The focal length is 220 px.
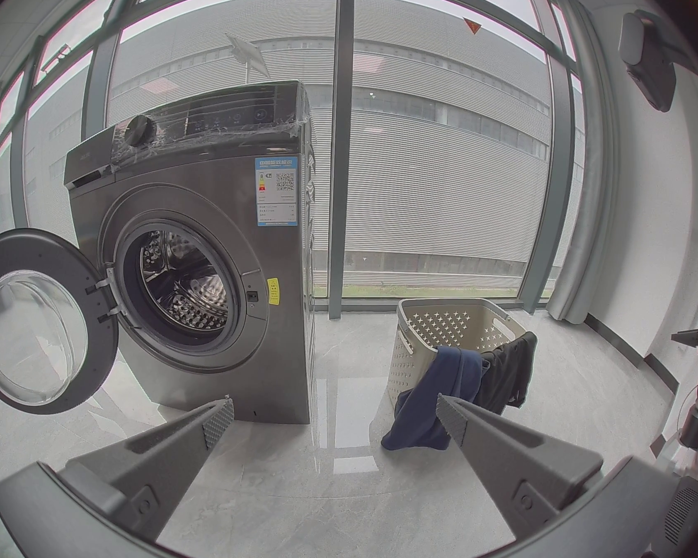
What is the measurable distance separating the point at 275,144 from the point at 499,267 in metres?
1.631

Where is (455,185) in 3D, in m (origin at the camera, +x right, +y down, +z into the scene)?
(0.617, -0.540, 1.128)

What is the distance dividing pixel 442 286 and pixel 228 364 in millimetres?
1322

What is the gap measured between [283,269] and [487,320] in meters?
0.718

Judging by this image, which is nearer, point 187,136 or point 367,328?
point 187,136

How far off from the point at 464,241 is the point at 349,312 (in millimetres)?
843

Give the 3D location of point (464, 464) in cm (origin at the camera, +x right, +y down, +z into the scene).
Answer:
(36.2, 54.6, 46.7)

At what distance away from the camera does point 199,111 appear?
9.66 inches

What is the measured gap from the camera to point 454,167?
108.5 centimetres

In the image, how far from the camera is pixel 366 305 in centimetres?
125.5

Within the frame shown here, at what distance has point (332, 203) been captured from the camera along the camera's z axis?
37.16 inches

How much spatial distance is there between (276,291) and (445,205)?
3.740 feet

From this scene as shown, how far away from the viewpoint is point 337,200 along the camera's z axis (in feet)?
3.094

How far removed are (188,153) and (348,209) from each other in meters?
0.907

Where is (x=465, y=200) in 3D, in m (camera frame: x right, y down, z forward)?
(0.693, -0.469, 1.169)

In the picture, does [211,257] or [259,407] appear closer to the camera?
[211,257]

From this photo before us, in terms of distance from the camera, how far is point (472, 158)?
3.513 ft

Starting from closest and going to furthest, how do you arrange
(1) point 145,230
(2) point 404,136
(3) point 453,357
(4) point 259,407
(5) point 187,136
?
(5) point 187,136 → (1) point 145,230 → (3) point 453,357 → (4) point 259,407 → (2) point 404,136

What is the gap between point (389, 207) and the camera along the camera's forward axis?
1.141m

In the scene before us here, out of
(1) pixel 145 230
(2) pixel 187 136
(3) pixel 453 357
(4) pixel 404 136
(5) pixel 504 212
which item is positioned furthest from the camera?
(5) pixel 504 212

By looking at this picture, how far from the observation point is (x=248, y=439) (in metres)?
0.506

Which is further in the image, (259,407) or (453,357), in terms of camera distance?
(259,407)

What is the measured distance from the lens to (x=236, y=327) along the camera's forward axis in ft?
1.362
